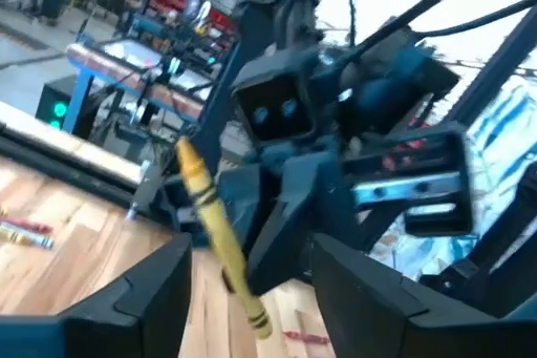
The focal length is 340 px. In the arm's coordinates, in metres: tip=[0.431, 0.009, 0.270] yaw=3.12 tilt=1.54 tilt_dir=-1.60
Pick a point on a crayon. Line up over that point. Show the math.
Crayon: pixel (199, 187)
Where the gripper would land: below the picture
Offset right in the picture ≈ -0.022 m
Offset up in the picture ≈ 0.023 m
Picture right, in the arm's axes = (cos(yaw), sin(yaw)) = (cos(3.12), sin(3.12)) = (-1.000, 0.022)
Picture up, in the arm's axes = (-sin(yaw), cos(yaw)) = (-0.022, -1.000)
Move = offset right * picture right + offset up * picture up = -0.022 * (-1.000, 0.022) + 0.023 * (-0.022, -1.000) = (0.021, -0.023) m
Goal = tip + move = (0.431, 0.009) + (0.021, -0.023) = (0.452, -0.014) m
Distance to move = sqrt(0.021^2 + (-0.023)^2) = 0.031 m
Lined up already (within 0.02 m)? 0.031 >= 0.02, so no
